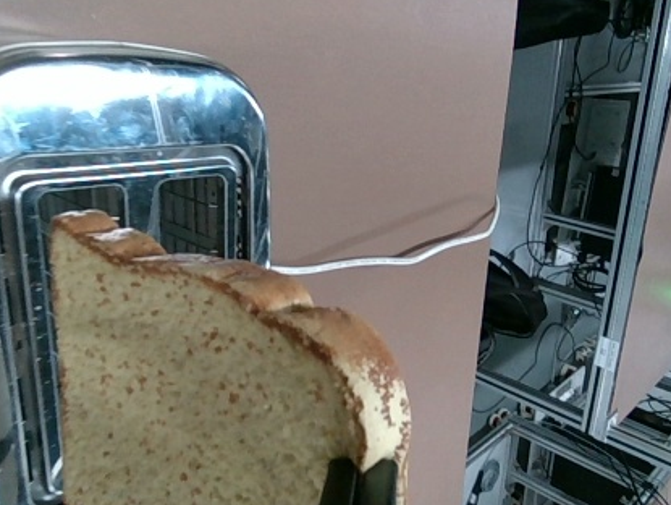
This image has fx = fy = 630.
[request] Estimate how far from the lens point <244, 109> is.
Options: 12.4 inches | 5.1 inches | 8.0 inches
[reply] 12.4 inches
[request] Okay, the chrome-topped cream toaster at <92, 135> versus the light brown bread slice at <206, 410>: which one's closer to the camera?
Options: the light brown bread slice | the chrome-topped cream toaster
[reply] the light brown bread slice
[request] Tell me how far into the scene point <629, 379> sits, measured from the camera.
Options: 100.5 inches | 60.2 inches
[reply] 60.2 inches
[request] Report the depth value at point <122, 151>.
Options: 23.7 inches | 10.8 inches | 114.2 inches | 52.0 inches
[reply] 10.8 inches
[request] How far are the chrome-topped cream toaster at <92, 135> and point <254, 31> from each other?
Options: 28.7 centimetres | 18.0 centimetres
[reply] 28.7 centimetres
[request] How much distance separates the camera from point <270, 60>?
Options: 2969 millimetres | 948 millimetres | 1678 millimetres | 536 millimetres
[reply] 536 millimetres
